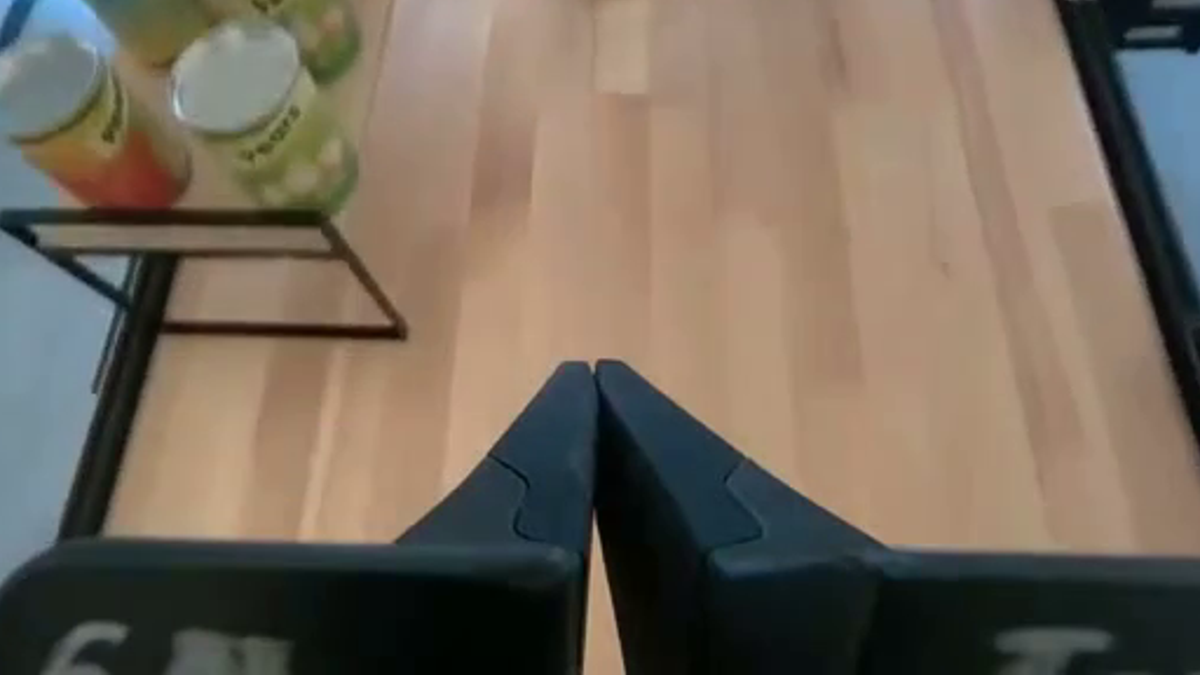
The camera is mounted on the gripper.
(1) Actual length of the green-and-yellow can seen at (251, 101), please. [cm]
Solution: Approximately 11.3 cm.
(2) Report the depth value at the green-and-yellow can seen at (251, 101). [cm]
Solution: Close to 36.5 cm.
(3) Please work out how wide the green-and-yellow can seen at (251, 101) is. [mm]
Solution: About 62 mm, judging by the image.
